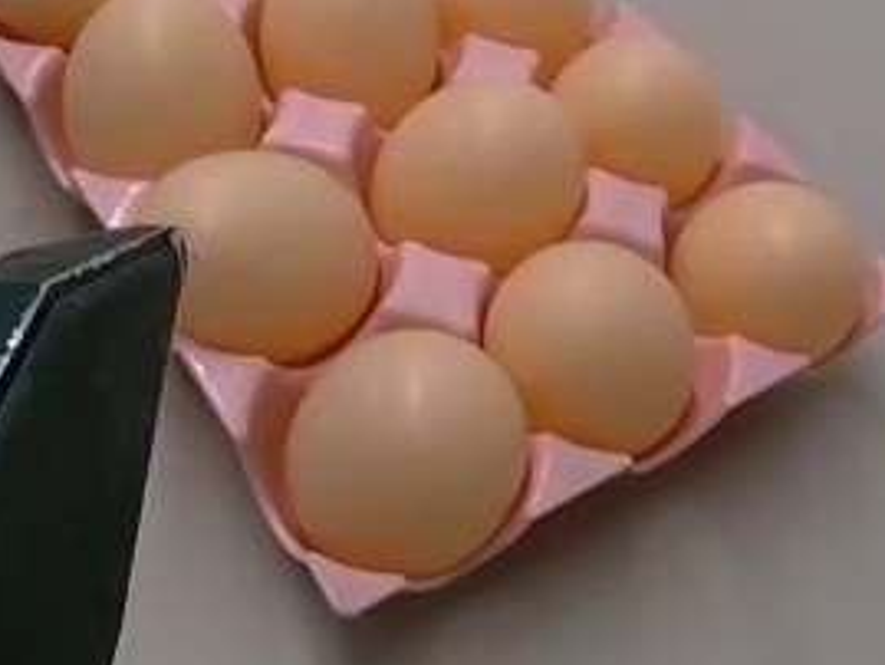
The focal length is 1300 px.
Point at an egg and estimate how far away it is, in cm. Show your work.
Position in the image: (403, 452)
Endpoints: (386, 572), (425, 335)
Span in the image = sqrt((425 - 386)^2 + (572 - 335)^2) = 240 px
True span: about 3.9 cm
Depth = focal length * true span / span in the image = 1300 * 3.9 / 240 = 21.1 cm
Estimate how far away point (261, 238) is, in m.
0.233
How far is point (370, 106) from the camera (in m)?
0.279
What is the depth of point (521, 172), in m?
0.254
